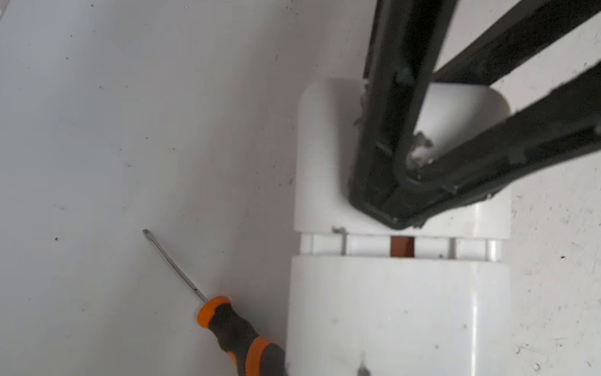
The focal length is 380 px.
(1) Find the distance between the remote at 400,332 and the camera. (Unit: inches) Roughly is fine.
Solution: Roughly 3 inches
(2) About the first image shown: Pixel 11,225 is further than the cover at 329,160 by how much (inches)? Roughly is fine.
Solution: Roughly 9 inches
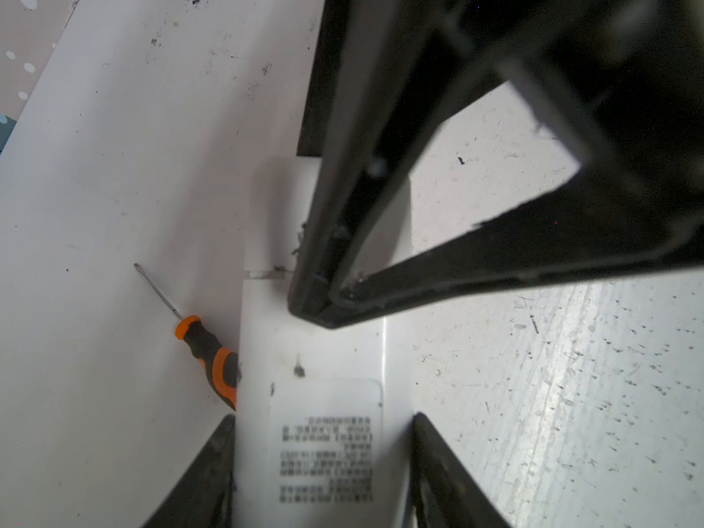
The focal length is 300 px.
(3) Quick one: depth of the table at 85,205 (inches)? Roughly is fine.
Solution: Roughly 10 inches
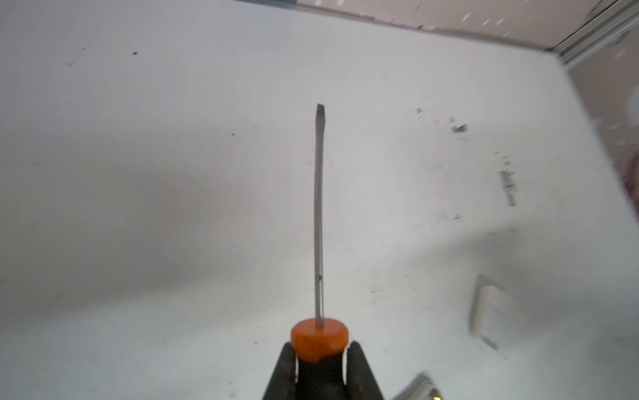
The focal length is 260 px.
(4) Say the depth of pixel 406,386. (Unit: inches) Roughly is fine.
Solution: Roughly 8 inches
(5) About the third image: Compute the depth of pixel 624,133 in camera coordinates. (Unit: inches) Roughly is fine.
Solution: Roughly 19 inches
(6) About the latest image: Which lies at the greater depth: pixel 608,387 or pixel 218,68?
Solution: Pixel 608,387
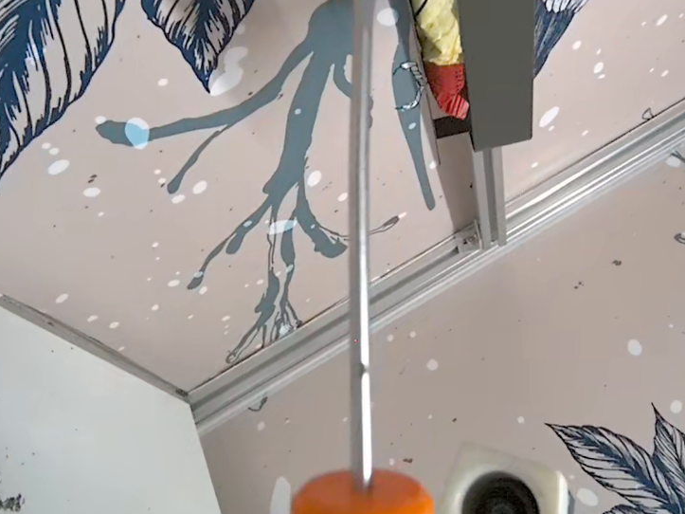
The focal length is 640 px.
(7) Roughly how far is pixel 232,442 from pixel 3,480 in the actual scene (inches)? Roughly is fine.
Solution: Roughly 17 inches
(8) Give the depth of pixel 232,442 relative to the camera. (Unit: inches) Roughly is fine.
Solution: Roughly 32 inches
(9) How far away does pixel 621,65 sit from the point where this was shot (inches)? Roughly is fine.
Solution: Roughly 27 inches
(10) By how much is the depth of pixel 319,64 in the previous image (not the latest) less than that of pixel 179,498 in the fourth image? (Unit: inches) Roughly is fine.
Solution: 14 inches
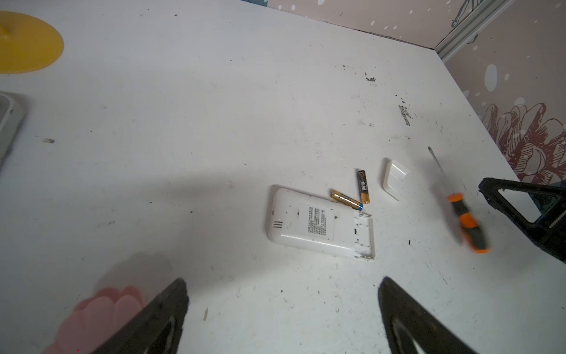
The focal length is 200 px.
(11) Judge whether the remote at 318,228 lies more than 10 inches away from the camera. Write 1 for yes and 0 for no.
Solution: 0
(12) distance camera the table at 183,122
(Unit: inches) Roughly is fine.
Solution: Roughly 9 inches
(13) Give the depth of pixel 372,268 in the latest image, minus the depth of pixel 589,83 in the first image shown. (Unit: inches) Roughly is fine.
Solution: 7 inches
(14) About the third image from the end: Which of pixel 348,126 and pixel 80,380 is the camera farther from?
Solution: Pixel 348,126
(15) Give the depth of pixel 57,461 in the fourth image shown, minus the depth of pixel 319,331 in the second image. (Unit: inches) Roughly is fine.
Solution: 15 inches
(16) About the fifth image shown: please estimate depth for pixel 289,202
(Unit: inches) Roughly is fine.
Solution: Roughly 8 inches
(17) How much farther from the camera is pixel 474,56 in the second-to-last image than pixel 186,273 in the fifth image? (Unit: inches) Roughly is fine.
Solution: 6 inches
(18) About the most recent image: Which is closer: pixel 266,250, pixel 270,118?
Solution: Pixel 266,250
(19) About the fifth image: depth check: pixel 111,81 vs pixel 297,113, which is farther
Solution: Pixel 297,113
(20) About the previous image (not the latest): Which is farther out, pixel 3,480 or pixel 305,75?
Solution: Pixel 305,75
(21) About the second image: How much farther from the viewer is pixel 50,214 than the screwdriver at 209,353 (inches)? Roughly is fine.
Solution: Roughly 2 inches
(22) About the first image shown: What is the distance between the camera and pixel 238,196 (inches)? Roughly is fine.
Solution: Roughly 10 inches
